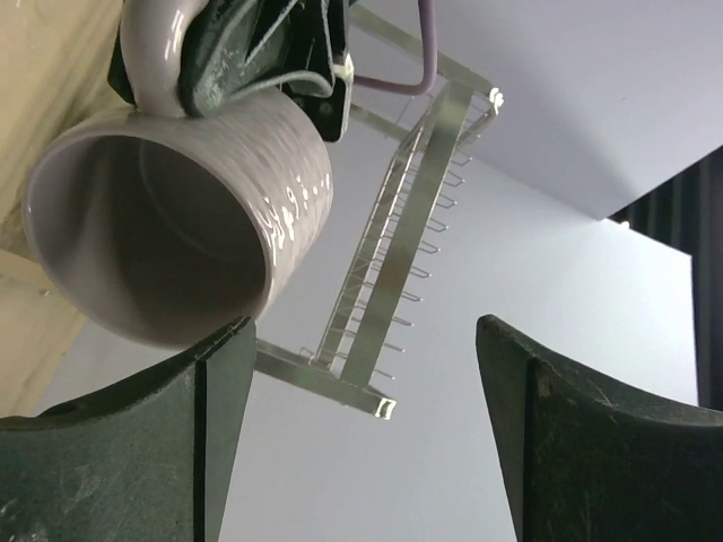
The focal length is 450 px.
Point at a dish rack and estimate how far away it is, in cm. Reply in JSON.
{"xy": [425, 172], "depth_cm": 47.7}
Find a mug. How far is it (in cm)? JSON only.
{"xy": [172, 223], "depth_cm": 20.9}
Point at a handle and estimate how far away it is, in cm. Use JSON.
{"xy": [154, 25], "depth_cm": 12.1}
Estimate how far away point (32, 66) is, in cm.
35.2
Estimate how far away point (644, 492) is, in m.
0.061
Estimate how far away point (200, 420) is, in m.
0.100
